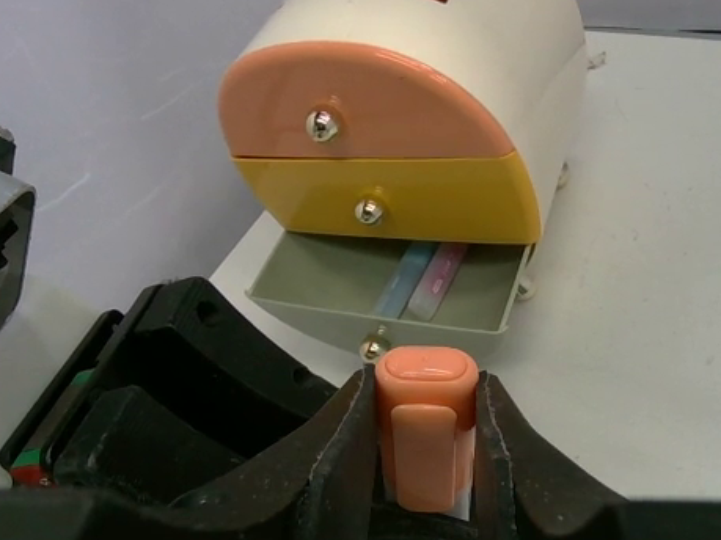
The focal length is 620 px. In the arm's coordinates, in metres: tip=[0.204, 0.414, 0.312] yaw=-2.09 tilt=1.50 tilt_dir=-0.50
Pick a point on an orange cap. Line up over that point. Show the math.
Orange cap: at (428, 383)
Going straight down, the gripper lands at: (428, 390)
Gap right in the image ≈ 0.004 m
Gap up in the image ≈ -0.006 m
Image right, in the arm's axes = (cos(yaw), sin(yaw)) = (cos(-2.09), sin(-2.09)) = (-0.496, -0.868)
Image up, in the arm's axes = (-sin(yaw), cos(yaw)) = (0.868, -0.496)
Move = gap right · image right + gap up · image up = 0.004 · (-0.496, -0.868) + (-0.006) · (0.868, -0.496) = (-0.007, 0.000) m
New position = tip + move = (0.204, 0.414) + (-0.007, 0.000) = (0.197, 0.414) m
Distance to move = √((-0.007)² + 0.000²) = 0.007 m
Lined up before moving (within 0.02 m)? 0.007 < 0.02, so yes
